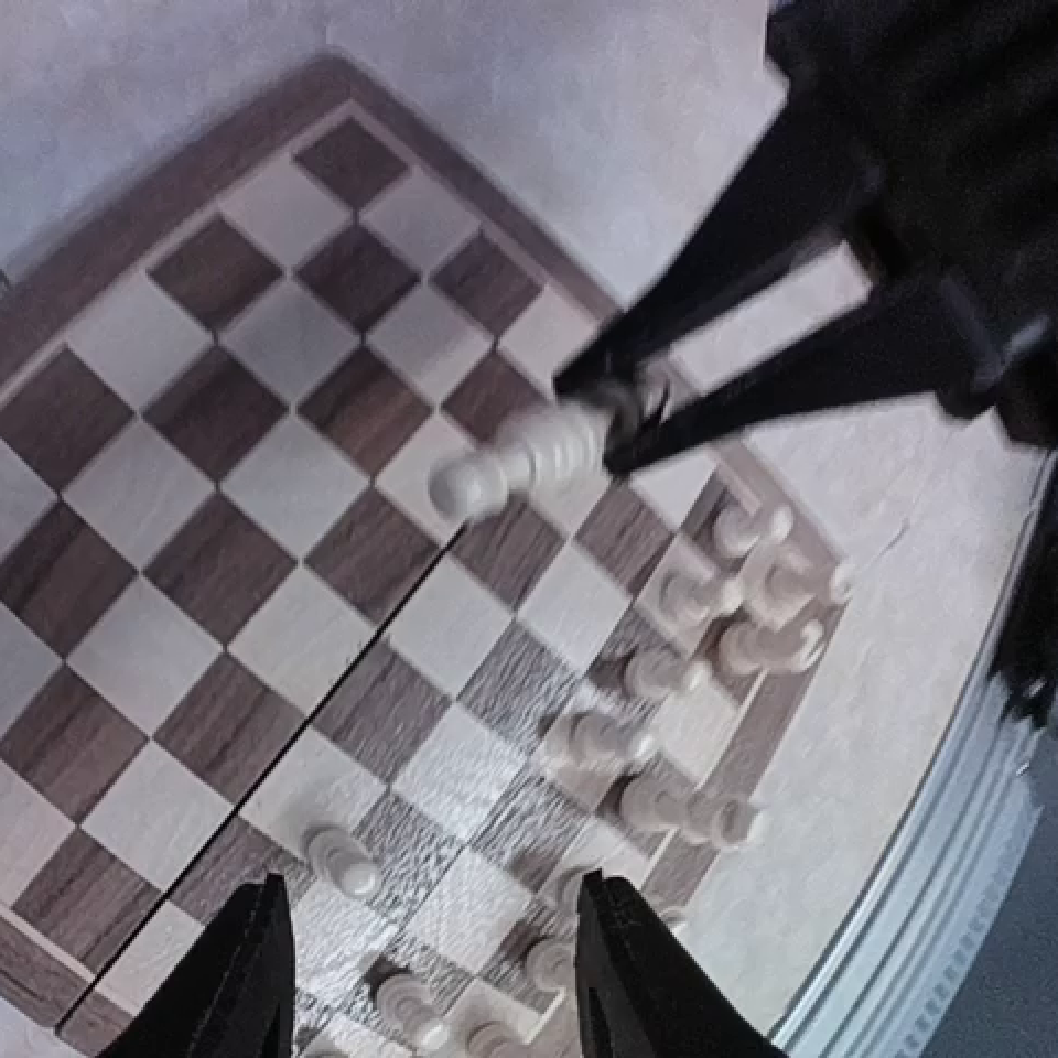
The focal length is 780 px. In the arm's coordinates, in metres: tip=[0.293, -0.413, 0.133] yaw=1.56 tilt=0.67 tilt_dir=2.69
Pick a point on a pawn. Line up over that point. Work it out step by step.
Pawn: pixel (340, 860)
Where the gripper would land: (299, 780)
Gap right in the image ≈ 0.010 m
Gap up in the image ≈ -0.022 m
Image right, in the arm's axes = (cos(yaw), sin(yaw)) = (cos(1.56), sin(1.56)) = (0.011, 1.000)
Image up, in the arm's axes = (-sin(yaw), cos(yaw)) = (-1.000, 0.011)
Move = gap right × image right + gap up × image up = 0.010 × (0.011, 1.000) + (-0.022) × (-1.000, 0.011) = (0.022, 0.010) m
Goal = tip + move = (0.293, -0.413) + (0.022, 0.010) = (0.315, -0.403) m
Length of the move = √(0.022² + 0.010²) = 0.024 m
Lined up to begin with (within 0.02 m)? 0.024 ≥ 0.02, so no
